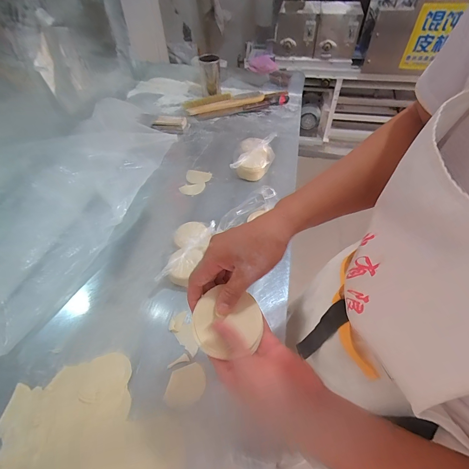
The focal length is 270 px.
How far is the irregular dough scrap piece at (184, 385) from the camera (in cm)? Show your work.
Edges: (185, 365), (185, 407)
Real size ≈ 8.0 cm
Apparent size = 407 - 365 = 42 px
Depth = focal length · real size / apparent size = 270 · 8.0 / 42 = 51.4 cm
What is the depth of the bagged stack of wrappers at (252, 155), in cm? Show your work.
Edges: (251, 137), (252, 182)
Real size ≈ 15.0 cm
Apparent size = √((252 - 251)² + (182 - 137)²) = 45 px
Depth = focal length · real size / apparent size = 270 · 15.0 / 45 = 90.0 cm
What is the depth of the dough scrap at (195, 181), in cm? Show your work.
Edges: (201, 171), (189, 195)
Real size ≈ 8.9 cm
Apparent size = √((201 - 189)² + (195 - 171)²) = 27 px
Depth = focal length · real size / apparent size = 270 · 8.9 / 27 = 89.0 cm
